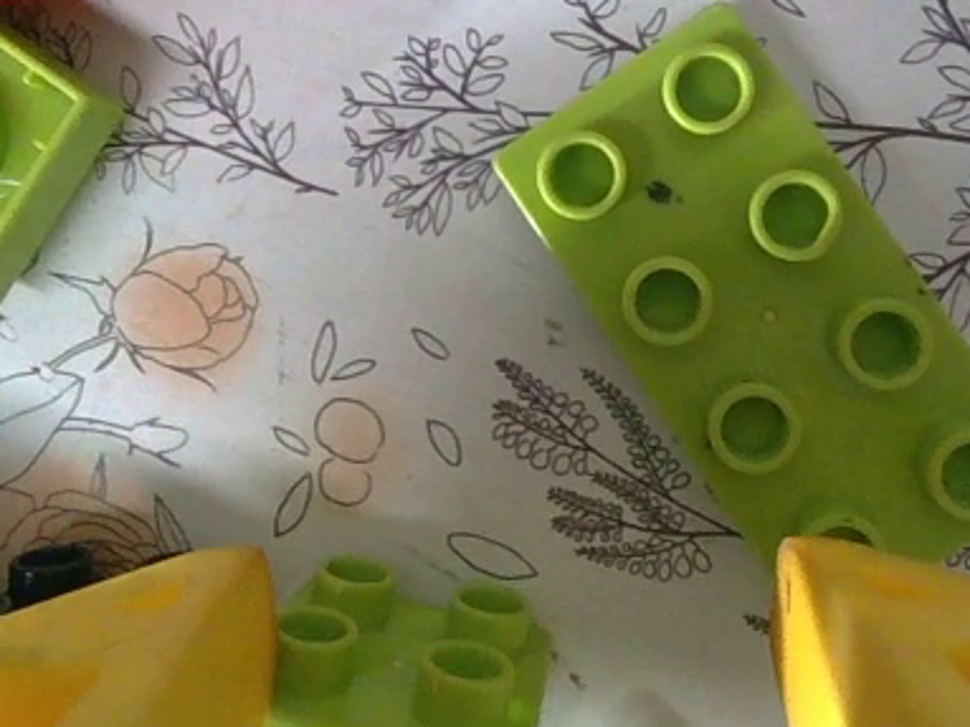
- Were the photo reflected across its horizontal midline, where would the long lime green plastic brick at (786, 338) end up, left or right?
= right
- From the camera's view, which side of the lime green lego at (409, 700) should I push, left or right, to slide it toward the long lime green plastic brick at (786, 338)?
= left
